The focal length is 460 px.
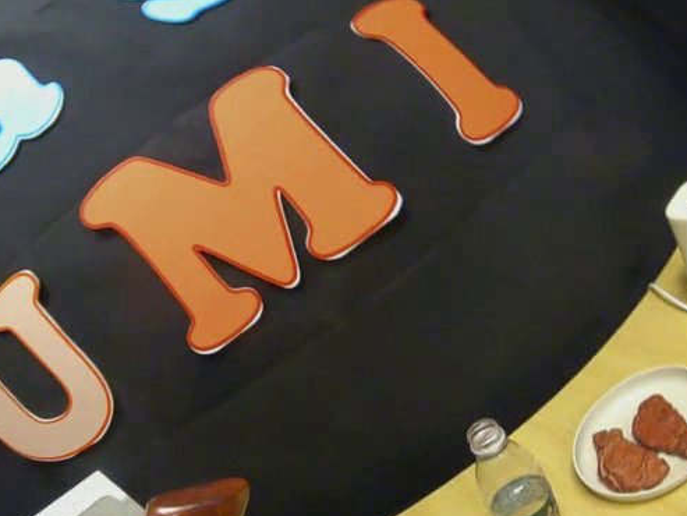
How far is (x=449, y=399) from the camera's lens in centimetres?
64.0

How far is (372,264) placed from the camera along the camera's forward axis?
0.62 metres

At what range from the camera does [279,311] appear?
59.7cm

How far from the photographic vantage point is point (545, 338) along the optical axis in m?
0.67

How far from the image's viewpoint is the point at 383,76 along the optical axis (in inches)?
24.89

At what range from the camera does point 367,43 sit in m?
0.63

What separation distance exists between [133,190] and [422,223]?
409 millimetres

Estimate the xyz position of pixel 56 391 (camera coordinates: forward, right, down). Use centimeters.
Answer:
(54.1, -43.0, 22.7)

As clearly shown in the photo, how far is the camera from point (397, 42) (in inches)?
25.18

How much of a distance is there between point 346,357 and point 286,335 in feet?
0.30

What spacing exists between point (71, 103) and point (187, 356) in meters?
0.48

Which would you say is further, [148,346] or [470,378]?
[470,378]

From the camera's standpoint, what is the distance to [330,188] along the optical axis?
60.9 cm

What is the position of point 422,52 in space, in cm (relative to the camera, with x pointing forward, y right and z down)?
(64.7, 16.0, -37.3)

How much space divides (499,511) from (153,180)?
0.61 metres

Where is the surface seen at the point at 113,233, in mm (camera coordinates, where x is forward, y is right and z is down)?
(558, -314, -47)

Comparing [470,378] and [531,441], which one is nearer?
[531,441]

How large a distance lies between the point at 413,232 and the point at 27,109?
2.047ft

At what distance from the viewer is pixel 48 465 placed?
53.2 centimetres

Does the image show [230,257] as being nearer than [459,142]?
Yes

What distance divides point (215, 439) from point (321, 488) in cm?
19.3
